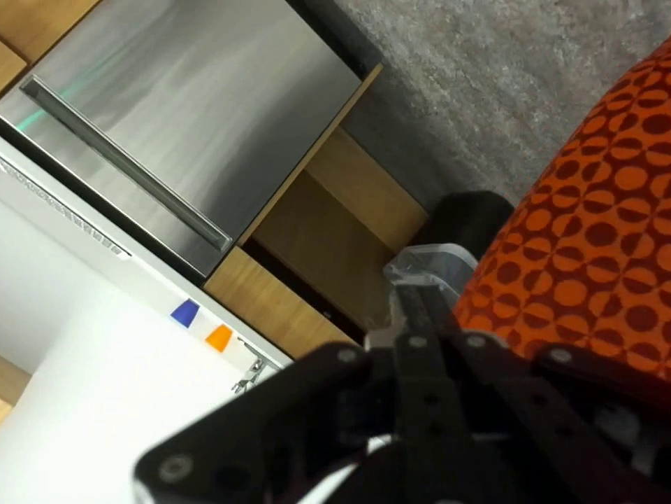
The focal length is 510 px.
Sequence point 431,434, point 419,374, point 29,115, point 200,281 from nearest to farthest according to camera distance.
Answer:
point 431,434
point 419,374
point 29,115
point 200,281

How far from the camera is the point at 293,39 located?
4.477 feet

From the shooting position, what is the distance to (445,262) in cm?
168.5

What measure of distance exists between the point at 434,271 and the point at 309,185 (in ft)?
1.704

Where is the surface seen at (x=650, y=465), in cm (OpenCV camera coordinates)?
(6.3, 4.3, 10.5)

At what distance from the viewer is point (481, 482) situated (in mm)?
76

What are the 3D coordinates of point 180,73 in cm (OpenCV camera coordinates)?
(-37.8, -43.6, 124.0)

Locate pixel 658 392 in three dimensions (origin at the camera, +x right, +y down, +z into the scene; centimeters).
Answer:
(6.7, 2.9, 10.8)

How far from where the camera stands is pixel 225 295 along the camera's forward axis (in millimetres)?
1301

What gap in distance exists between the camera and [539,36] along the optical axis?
3.764 feet

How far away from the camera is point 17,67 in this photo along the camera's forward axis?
1093 mm

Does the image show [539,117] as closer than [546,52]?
No

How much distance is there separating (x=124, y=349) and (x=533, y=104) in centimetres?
158.3

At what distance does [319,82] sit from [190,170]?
434 millimetres

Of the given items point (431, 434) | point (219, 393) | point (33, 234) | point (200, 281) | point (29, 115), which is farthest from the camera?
point (219, 393)

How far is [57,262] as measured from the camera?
1.793 m

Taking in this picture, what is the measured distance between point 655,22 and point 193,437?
1167mm

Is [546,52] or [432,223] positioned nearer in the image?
[546,52]

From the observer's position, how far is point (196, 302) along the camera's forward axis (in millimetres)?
1256

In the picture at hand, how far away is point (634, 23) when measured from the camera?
3.274ft

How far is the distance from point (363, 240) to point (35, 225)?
45.78 inches

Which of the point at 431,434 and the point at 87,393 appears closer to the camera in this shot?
the point at 431,434

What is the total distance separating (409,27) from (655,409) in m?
1.398
